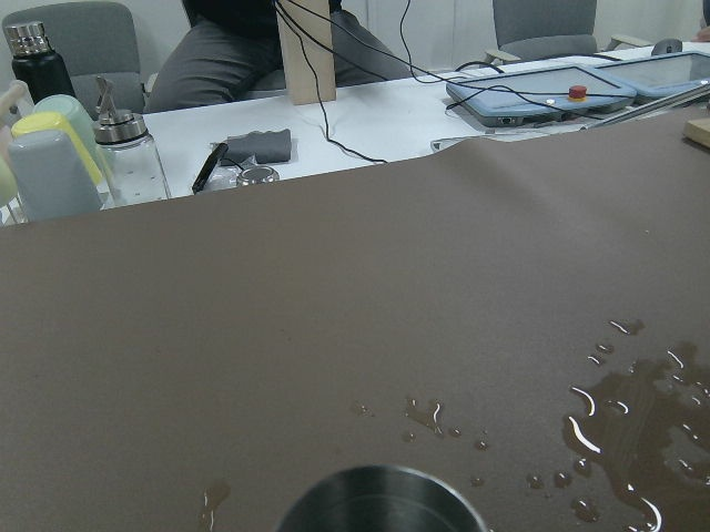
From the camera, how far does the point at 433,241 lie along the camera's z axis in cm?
41.5

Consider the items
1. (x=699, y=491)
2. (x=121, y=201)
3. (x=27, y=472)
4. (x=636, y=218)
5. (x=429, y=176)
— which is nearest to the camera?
(x=699, y=491)

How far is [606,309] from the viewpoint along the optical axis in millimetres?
336

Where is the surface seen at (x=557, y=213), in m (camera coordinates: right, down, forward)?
(0.172, -0.048, 0.440)

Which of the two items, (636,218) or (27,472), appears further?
(636,218)

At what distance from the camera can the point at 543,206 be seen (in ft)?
1.484

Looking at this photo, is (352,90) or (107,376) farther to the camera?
(352,90)

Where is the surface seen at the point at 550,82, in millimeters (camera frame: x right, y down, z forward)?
(378, -362, 1000)

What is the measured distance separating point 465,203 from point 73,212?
1.305 feet

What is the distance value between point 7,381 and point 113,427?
0.288 ft

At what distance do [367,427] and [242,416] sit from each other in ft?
0.227

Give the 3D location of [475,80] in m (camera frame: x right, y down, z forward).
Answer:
(0.243, -0.383, 1.047)

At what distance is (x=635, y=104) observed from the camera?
3.137 ft

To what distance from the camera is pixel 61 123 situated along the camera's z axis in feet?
1.855

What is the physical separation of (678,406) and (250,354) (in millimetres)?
242

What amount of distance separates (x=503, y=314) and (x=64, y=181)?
44.7 centimetres

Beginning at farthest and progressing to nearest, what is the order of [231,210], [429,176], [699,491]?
[429,176]
[231,210]
[699,491]

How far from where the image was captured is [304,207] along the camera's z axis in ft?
1.562

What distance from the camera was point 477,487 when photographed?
24.0cm

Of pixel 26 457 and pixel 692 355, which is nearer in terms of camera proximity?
pixel 26 457

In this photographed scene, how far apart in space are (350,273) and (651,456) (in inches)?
8.64

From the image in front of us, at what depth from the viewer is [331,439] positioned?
0.266m

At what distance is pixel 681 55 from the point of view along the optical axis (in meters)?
1.128
